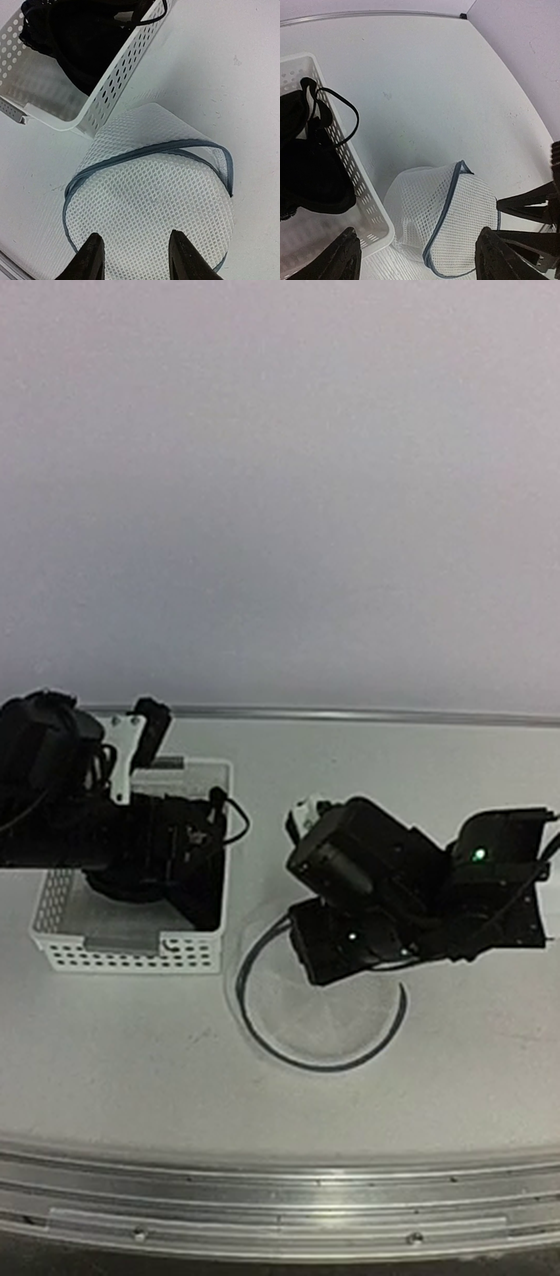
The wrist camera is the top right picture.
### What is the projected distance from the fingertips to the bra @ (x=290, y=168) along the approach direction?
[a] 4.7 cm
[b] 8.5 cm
b

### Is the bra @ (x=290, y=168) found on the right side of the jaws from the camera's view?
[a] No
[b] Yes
a

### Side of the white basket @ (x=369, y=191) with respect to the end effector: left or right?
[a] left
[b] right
a

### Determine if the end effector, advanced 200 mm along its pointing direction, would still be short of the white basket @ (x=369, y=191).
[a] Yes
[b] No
b

